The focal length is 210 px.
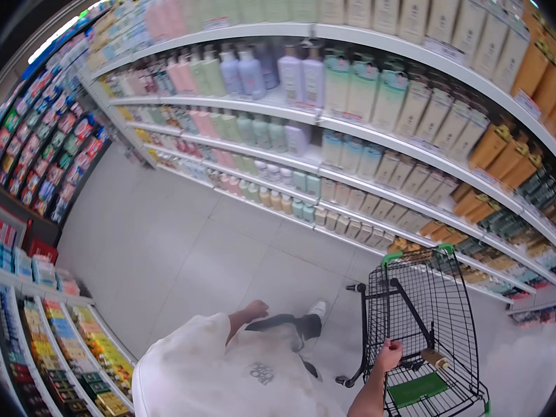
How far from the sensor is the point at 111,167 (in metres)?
2.164

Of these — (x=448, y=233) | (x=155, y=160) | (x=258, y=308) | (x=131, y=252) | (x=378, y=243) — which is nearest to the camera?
(x=258, y=308)

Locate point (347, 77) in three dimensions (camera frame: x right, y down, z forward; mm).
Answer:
(202, -389, 521)

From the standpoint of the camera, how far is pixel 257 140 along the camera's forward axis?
0.983 m

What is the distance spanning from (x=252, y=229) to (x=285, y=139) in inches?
37.79

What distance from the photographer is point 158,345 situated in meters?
0.191

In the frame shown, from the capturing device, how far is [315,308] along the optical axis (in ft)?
4.250

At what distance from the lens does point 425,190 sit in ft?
2.329

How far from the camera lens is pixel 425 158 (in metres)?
0.589

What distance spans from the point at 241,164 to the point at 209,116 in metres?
0.412

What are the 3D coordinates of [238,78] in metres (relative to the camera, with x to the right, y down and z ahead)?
(-0.147, -0.481, 0.673)

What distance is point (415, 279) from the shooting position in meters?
0.903

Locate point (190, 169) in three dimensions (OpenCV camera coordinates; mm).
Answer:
(-768, -341, 1733)

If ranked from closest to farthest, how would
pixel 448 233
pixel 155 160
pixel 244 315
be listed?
pixel 244 315
pixel 448 233
pixel 155 160

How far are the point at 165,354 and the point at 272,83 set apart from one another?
2.917 feet

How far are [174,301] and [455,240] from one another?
2123 millimetres

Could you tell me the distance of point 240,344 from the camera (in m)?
0.404

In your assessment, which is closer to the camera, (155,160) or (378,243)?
(378,243)

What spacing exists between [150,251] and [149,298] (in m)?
0.447

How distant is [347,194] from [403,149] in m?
0.481

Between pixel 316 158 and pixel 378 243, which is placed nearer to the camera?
pixel 316 158

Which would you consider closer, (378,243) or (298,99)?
(298,99)

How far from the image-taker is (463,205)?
2.351ft
